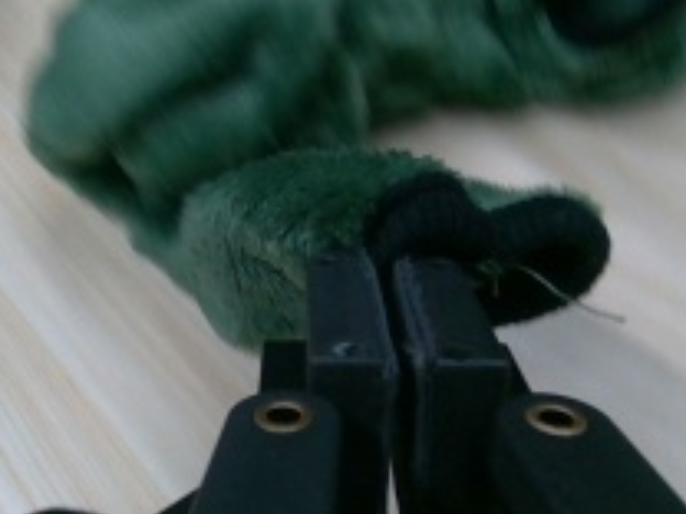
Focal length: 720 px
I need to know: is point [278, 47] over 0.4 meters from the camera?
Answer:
no
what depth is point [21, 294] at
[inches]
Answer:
7.4 inches
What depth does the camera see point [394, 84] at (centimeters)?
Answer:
19.9 centimeters
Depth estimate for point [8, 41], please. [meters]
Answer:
0.257 meters
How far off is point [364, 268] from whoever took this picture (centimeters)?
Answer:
9.2 centimeters
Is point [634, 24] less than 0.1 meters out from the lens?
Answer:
no
